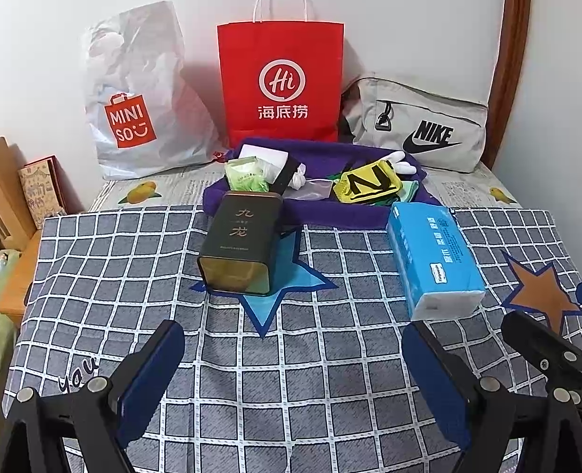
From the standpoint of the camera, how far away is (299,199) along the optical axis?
404mm

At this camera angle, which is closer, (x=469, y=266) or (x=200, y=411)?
(x=200, y=411)

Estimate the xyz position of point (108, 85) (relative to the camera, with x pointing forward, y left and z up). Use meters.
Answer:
(0.365, 0.304, 0.254)

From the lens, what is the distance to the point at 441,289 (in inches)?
10.70

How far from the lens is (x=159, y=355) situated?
0.088 metres

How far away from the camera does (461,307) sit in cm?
28.7

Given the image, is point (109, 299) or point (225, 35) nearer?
point (109, 299)

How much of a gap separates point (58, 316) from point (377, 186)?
19.90 inches

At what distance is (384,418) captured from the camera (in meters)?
0.228

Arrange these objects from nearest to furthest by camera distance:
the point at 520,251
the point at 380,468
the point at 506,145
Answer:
the point at 380,468 < the point at 520,251 < the point at 506,145

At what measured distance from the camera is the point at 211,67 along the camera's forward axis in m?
0.555

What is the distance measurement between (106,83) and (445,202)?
0.638 metres

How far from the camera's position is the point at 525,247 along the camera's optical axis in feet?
1.295

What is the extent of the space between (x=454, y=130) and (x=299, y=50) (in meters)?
0.362

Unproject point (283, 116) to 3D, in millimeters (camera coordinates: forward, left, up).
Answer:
(537, 16, 236)

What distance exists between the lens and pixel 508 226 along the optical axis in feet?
1.389

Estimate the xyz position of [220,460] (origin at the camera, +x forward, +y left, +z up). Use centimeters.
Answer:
(19.4, 6.3, -19.6)

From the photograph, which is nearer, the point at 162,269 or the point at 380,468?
the point at 380,468

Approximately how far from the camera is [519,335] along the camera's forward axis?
102 mm

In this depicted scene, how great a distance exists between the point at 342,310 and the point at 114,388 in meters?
0.279

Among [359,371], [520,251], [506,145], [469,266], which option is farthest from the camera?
[506,145]

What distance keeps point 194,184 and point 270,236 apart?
255 millimetres

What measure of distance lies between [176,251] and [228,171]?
0.488ft
